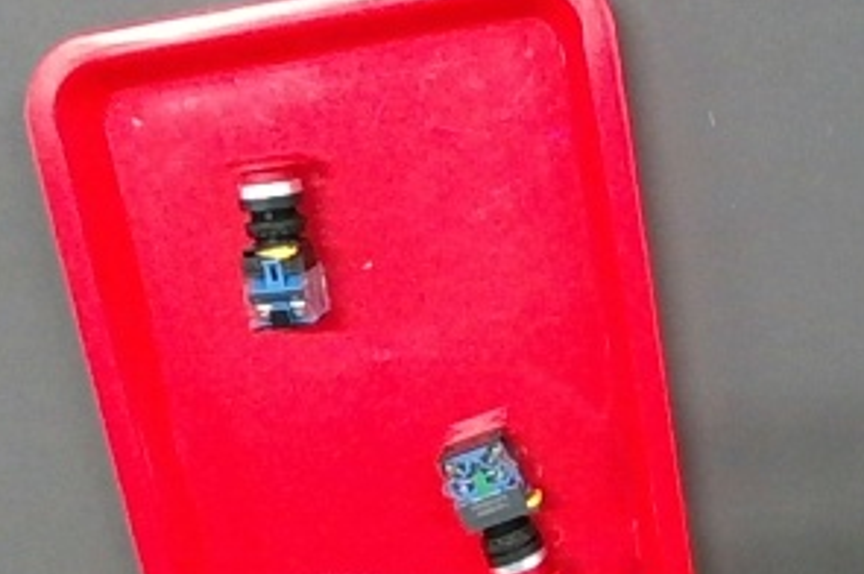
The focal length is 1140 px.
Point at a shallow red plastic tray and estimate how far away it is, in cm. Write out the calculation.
Position in the image: (443, 109)
Edge pixels: (101, 395), (652, 295)
Span in the image = √((652 - 101)² + (395 - 295)²) = 560 px
Real span ≈ 26.4 cm
Distance = focal length · real span / span in the image = 1140 · 26.4 / 560 = 53.7 cm
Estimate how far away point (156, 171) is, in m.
0.535
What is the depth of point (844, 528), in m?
0.564
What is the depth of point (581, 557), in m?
0.572
